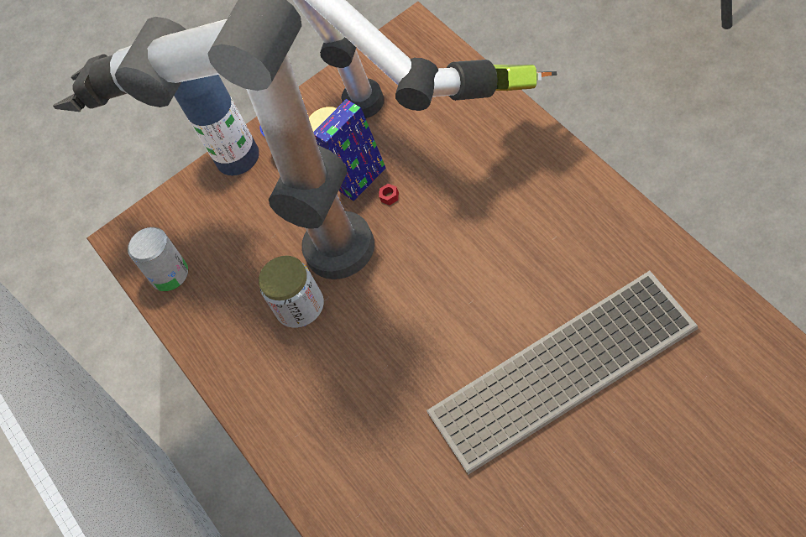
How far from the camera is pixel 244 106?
3574 millimetres

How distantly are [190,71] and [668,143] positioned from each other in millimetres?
1615

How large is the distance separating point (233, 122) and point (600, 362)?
81.1 cm

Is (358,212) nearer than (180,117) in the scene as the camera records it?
Yes

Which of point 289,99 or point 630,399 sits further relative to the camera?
point 630,399

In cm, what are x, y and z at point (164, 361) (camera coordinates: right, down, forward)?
(-60.2, 23.4, 317.6)

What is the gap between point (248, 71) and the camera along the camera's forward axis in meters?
1.75

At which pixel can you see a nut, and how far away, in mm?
[390, 198], 2272 mm

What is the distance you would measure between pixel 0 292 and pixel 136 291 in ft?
0.78

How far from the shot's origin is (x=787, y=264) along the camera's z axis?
9.542 ft

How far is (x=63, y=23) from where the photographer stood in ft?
12.93

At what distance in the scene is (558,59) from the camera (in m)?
3.39

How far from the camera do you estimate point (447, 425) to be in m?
2.01

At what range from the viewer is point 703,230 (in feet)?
9.87

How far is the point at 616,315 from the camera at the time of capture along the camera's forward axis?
80.26 inches

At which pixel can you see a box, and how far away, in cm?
(352, 147), 222.4 cm

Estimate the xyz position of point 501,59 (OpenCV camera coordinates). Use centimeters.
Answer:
(26.9, -57.2, 344.1)

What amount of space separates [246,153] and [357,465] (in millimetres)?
677

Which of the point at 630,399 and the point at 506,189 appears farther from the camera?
the point at 506,189
